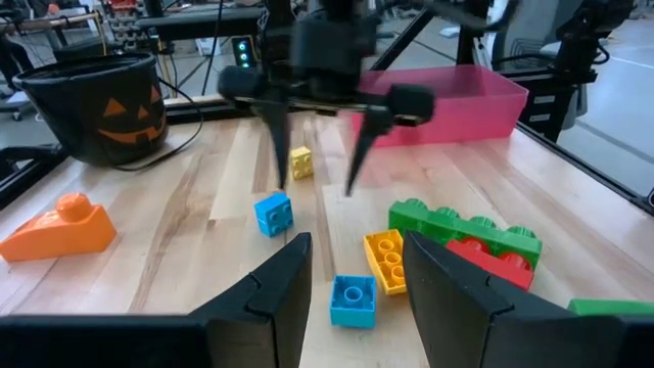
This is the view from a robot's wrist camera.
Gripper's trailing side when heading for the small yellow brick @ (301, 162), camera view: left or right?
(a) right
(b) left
(a) right
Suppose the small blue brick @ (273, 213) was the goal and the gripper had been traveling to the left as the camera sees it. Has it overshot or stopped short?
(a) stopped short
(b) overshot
(a) stopped short
